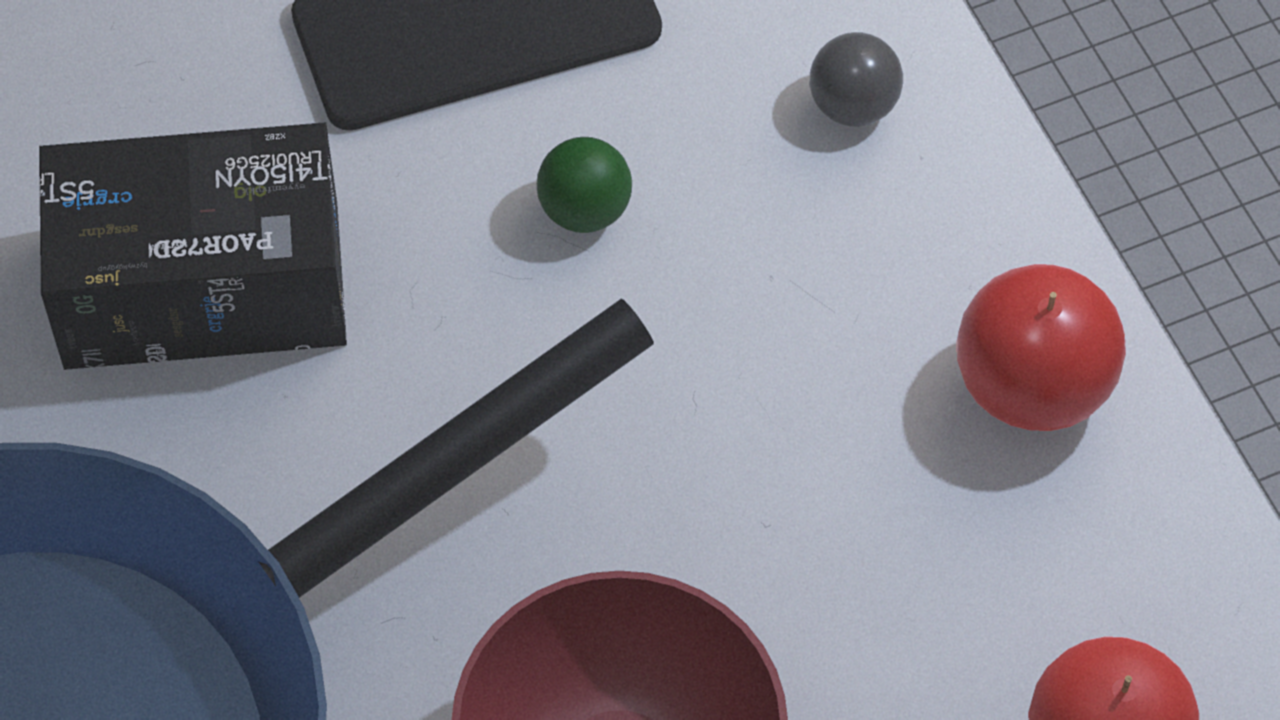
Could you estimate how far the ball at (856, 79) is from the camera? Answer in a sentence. The depth is 1.32 m.
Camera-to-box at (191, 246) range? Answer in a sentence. Its depth is about 1.25 m.
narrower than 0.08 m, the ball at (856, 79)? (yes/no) Yes.
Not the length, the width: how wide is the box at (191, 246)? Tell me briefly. The box at (191, 246): about 0.12 m.
